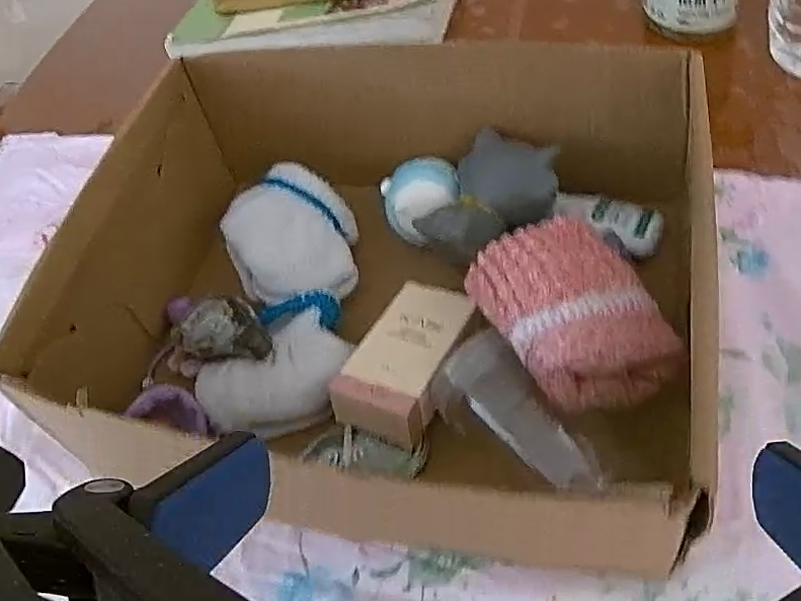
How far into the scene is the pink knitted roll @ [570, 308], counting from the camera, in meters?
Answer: I'd estimate 0.294 meters.
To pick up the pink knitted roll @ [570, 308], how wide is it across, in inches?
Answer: Around 3.4 inches, I'd say.
